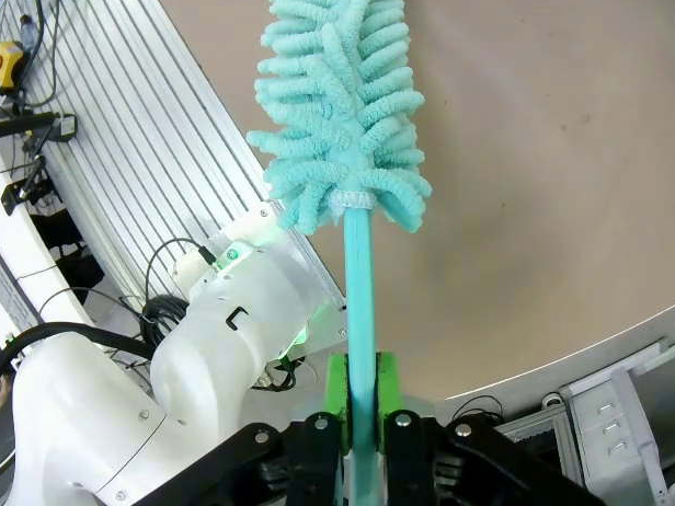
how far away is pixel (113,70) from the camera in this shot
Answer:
About 53.4 centimeters.
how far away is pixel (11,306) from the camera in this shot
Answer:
About 68.8 centimeters.
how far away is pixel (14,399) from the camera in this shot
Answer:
About 24.3 centimeters.
